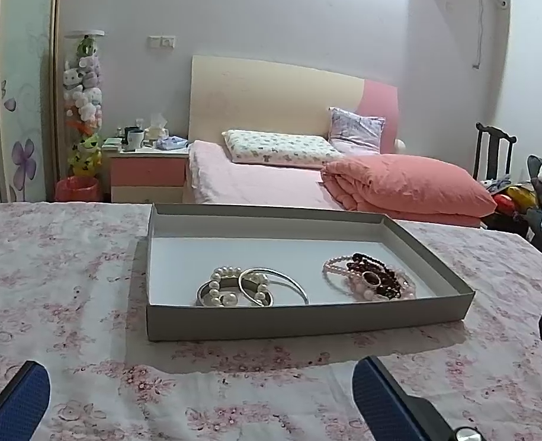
From where this photo was taken, how far away is the nightstand at <146, 168> (m)?
Answer:
The nightstand at <146, 168> sits about 2.00 m away.
From where this photo was taken, how far away is the grey shallow box at <297, 325> (m)?
Answer:
The grey shallow box at <297, 325> sits about 0.29 m away.
From where this photo was taken, how far away is the spot at pixel <246, 24> (m)?
Answer:
The spot at pixel <246, 24> sits about 2.16 m away.
